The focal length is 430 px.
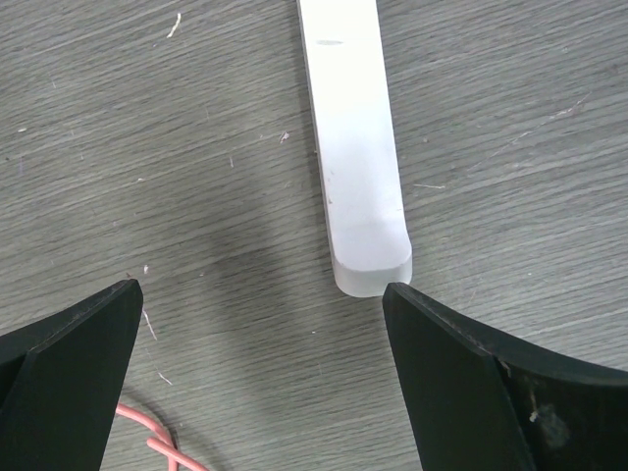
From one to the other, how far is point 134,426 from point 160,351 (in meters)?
0.04

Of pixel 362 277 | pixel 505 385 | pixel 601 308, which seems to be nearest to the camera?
pixel 505 385

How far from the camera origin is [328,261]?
18.7 cm

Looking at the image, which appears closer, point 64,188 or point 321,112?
point 321,112

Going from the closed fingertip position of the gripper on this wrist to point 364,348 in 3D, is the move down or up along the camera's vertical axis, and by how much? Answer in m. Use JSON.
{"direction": "down", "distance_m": 0.029}

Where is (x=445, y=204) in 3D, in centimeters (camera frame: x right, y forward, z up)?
(5.5, 18.6, 1.3)

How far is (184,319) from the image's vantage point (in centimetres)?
18.8

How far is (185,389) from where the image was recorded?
188 mm

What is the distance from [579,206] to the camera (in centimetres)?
18.5

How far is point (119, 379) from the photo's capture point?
12.4 centimetres

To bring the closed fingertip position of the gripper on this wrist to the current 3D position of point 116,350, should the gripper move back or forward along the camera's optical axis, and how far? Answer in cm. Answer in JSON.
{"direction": "back", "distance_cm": 2.7}

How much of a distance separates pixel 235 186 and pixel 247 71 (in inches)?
2.03

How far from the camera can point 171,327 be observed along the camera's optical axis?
188 millimetres

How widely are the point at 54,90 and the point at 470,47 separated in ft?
0.62

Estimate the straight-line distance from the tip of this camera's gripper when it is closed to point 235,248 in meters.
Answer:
0.04

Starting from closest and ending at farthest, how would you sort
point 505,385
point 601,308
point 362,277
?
point 505,385, point 362,277, point 601,308

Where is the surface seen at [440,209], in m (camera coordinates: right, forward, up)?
(0.053, 0.186, 0.011)

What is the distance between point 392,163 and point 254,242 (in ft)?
0.22

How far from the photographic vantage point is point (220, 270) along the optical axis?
0.19 m

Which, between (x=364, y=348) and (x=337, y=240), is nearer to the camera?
(x=337, y=240)

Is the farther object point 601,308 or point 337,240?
point 601,308

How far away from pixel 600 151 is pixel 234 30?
16.2cm

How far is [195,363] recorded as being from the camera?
0.19m

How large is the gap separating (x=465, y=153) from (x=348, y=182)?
56 millimetres

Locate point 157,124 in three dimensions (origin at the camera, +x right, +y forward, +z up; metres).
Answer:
(-0.072, 0.187, 0.051)

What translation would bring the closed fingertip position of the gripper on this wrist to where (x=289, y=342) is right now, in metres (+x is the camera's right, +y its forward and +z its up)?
(0.008, 0.039, -0.028)

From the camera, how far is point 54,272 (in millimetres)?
189
